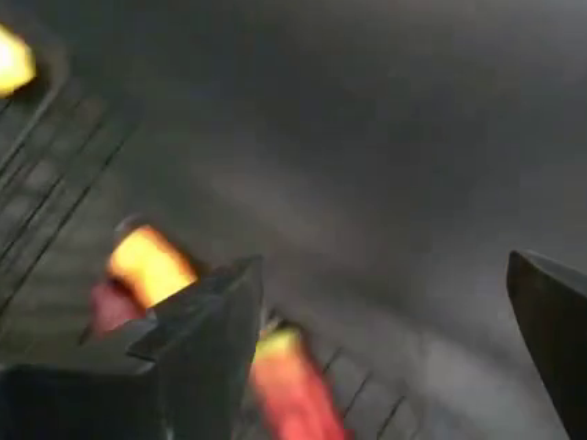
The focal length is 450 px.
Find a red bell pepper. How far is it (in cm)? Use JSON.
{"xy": [290, 387], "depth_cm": 29.5}
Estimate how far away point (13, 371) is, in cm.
3.6
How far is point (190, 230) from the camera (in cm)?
35.1
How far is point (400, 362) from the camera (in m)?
0.329
